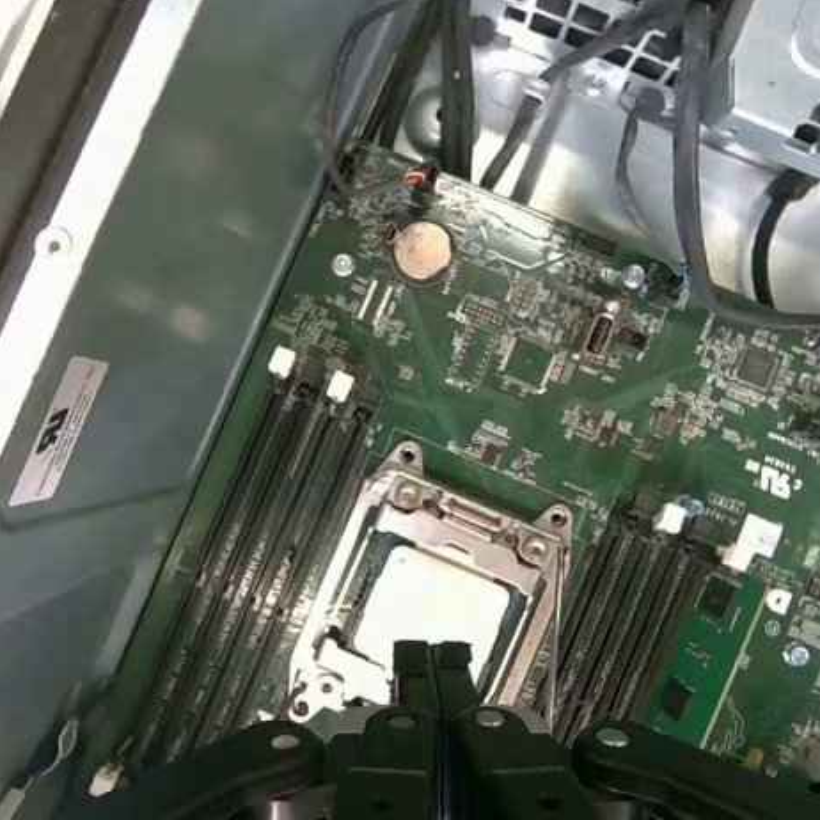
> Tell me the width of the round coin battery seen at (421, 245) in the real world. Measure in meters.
0.021 m, roughly.
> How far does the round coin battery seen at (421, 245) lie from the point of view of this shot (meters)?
The depth is 0.240 m.
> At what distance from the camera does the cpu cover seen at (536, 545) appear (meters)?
I'd say 0.233 m.
